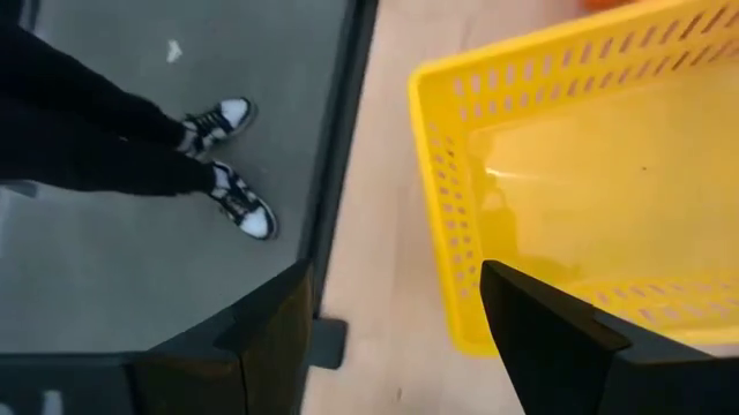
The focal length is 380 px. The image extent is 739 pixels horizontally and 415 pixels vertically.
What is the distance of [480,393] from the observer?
18.7cm

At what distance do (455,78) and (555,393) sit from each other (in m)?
0.121

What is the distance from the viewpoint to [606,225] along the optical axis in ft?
0.576

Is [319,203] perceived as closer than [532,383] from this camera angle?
No

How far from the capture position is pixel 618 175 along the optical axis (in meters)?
0.175

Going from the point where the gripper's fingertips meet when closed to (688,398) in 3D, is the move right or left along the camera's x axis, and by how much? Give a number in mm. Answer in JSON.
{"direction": "right", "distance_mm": 30}

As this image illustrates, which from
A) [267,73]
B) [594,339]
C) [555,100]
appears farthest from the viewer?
[267,73]

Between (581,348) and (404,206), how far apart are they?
14.3cm

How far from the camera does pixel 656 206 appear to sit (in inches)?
6.70

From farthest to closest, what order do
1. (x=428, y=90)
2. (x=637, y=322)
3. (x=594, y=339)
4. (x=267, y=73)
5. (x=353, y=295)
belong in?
(x=267, y=73), (x=353, y=295), (x=428, y=90), (x=637, y=322), (x=594, y=339)

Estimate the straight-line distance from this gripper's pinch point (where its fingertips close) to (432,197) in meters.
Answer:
0.042

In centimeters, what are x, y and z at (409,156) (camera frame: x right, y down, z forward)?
(2.4, -3.0, 20.7)

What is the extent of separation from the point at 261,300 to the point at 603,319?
67 mm

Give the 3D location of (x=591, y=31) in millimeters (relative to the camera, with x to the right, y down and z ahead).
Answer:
(84, -67, 138)

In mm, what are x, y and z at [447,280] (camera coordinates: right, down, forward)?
(30, 26, 138)

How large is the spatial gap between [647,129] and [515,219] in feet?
0.236

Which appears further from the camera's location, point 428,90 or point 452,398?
point 452,398

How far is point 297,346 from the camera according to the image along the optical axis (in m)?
0.089

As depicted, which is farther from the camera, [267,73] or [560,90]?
[267,73]

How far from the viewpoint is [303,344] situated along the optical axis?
95mm

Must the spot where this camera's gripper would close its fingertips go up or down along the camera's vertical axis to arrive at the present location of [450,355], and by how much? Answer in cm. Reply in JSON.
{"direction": "down", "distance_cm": 5.6}

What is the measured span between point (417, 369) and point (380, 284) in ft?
0.158

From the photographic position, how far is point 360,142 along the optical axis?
0.216 metres

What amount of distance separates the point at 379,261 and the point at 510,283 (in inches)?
4.80

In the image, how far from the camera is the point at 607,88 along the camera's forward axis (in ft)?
0.576

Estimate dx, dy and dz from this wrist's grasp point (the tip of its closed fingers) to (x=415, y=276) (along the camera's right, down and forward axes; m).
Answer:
(0.015, 0.017, 0.092)

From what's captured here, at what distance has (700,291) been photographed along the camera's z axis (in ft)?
0.514
